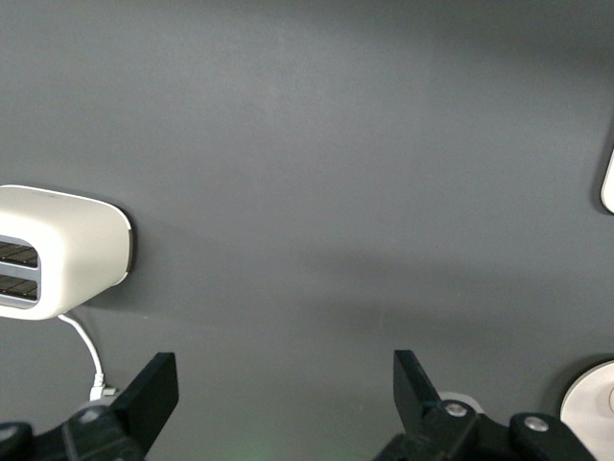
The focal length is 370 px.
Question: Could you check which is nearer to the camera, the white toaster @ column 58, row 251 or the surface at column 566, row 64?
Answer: The white toaster @ column 58, row 251.

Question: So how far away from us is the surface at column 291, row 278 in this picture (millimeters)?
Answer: Approximately 583 mm.

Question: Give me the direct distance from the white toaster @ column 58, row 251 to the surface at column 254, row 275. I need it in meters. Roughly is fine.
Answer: Approximately 0.26 m.

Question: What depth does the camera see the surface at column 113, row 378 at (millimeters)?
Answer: Approximately 642 mm.

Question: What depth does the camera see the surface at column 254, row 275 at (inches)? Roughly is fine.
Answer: Approximately 23 in.

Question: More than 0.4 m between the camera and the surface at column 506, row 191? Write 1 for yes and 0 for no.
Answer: 1

